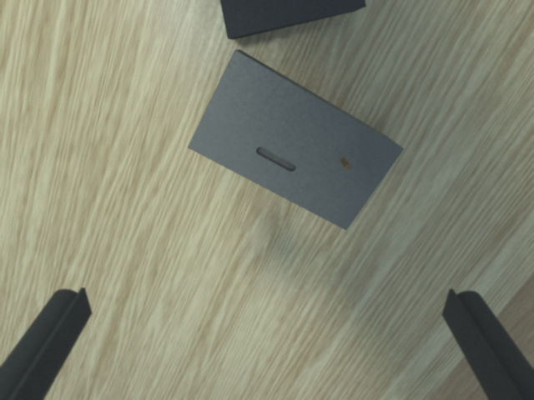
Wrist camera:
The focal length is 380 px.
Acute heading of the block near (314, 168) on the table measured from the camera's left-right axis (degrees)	29 degrees
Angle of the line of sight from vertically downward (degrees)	22 degrees
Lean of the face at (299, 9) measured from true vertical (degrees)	72 degrees
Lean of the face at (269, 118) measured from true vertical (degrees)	90 degrees
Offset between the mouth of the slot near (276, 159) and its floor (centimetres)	0.9 centimetres
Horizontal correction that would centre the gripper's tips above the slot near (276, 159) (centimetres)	2.1 centimetres
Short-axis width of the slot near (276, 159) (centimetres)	0.7 centimetres
